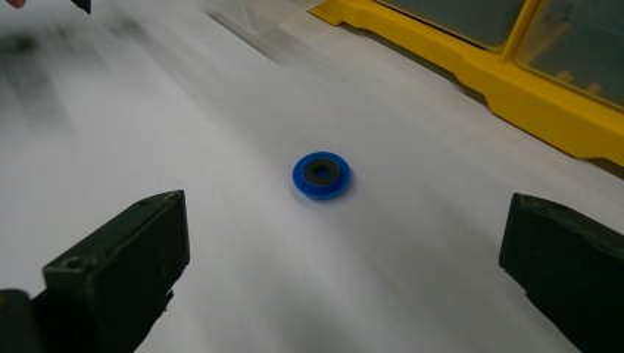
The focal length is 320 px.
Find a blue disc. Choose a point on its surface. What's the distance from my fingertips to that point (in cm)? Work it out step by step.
Where the fingertips would meet: pixel (336, 195), depth: about 11.2 cm
Blue disc: pixel (321, 172), depth: about 16.6 cm
Ahead = object depth - fingertip depth = 16.6 - 11.2 = 5.4 cm
Right of the fingertips: about -0.4 cm
Down from the fingertips: about -0.8 cm
Total distance = sqrt(ahead^2 + right^2 + down^2) = sqrt(5.4^2 + (-0.4)^2 + (-0.8)^2) = 5.5 cm
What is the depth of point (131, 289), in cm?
6.3
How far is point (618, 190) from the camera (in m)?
0.153
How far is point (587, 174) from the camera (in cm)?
15.9
